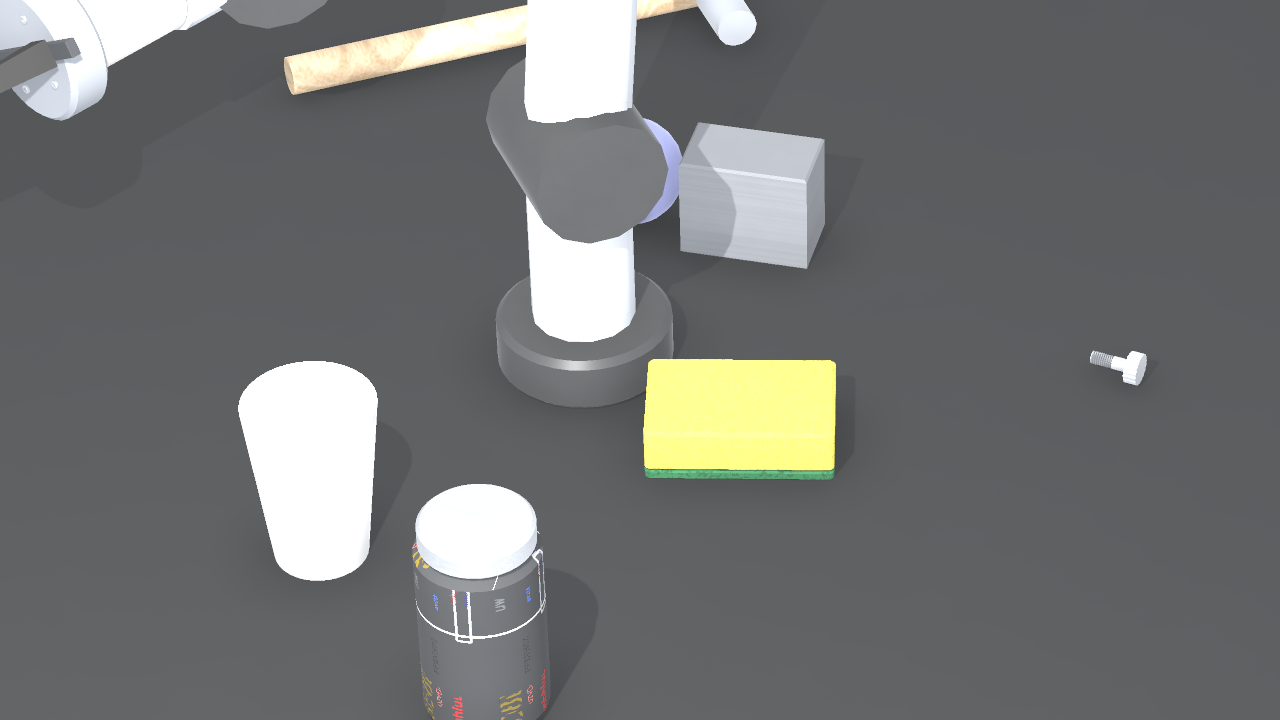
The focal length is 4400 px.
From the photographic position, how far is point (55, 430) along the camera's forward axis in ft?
8.47

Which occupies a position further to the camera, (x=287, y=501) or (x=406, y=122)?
(x=406, y=122)

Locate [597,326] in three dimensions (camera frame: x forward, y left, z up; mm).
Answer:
(2573, 25, 20)

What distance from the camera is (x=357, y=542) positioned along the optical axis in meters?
2.46

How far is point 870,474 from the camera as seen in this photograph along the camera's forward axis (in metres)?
2.53

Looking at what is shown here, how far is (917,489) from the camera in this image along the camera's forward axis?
251.8 cm

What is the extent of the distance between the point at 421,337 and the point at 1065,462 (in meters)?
0.40

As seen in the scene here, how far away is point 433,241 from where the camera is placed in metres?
2.72

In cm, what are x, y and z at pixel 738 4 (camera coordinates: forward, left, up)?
(286.9, -6.4, 23.2)

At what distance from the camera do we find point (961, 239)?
270.5 centimetres

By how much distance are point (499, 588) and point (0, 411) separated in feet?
1.44

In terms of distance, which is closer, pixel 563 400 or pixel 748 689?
pixel 748 689

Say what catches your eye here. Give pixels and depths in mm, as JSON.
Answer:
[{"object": "jar", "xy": [481, 606], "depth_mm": 2299}, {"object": "bolt", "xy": [1127, 365], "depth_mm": 2577}]

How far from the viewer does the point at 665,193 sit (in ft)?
8.84

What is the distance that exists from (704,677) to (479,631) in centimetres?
15.1

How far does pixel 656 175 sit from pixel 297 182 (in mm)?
348

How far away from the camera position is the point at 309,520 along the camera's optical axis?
7.992 feet

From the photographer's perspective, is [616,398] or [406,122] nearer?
[616,398]
